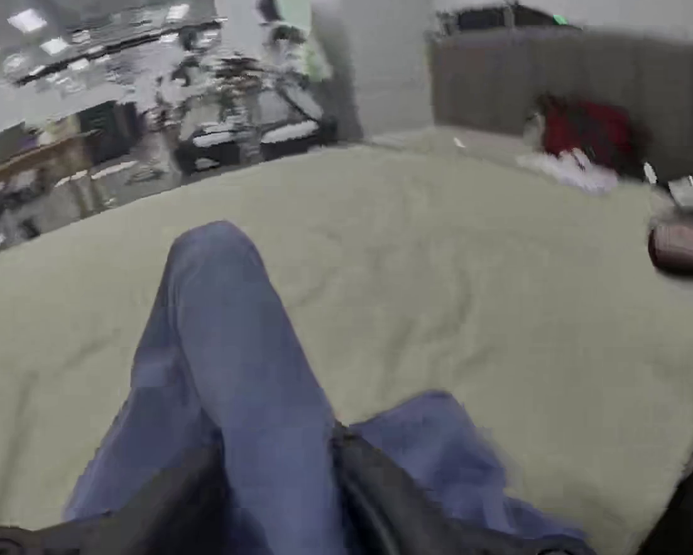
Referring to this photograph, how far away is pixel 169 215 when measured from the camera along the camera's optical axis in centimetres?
72.4

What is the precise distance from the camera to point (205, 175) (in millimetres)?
3245

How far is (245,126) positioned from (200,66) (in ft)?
3.006

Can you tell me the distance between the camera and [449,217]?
21.24 inches

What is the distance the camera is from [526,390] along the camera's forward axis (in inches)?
10.02

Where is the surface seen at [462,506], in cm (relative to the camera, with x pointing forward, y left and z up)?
(12.7, -5.2, -9.4)

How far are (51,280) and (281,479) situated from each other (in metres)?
0.688

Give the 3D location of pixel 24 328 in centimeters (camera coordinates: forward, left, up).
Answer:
(37.4, 46.5, -8.1)

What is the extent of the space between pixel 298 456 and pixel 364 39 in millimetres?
3489

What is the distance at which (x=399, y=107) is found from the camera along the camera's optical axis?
3230mm

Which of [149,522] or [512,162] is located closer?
[149,522]

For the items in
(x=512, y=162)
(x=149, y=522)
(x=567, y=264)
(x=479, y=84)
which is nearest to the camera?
(x=149, y=522)

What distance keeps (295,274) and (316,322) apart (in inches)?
4.07

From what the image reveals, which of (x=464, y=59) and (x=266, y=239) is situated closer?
(x=266, y=239)

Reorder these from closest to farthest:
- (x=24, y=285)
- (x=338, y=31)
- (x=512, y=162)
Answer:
(x=24, y=285)
(x=512, y=162)
(x=338, y=31)

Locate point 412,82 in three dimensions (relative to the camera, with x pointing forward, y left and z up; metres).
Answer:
(3.146, -0.705, 1.882)

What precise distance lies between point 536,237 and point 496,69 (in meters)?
0.811

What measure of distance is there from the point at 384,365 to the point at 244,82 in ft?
12.253

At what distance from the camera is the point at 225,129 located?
3.652 m

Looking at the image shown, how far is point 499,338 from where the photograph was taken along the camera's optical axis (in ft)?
1.008

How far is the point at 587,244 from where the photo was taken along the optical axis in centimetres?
43.2

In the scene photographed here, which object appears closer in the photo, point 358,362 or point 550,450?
point 550,450

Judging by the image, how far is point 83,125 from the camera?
18.756 feet
